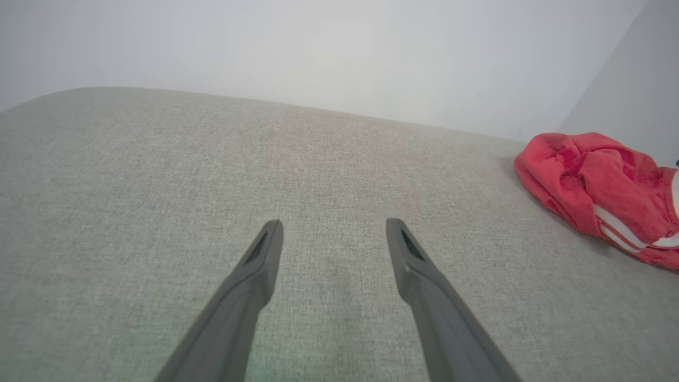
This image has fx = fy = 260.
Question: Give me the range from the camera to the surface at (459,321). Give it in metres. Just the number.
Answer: 0.062

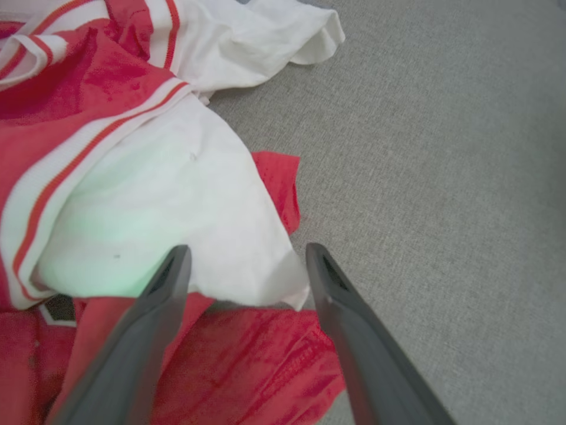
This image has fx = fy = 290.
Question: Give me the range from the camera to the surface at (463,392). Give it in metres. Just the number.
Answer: 0.182

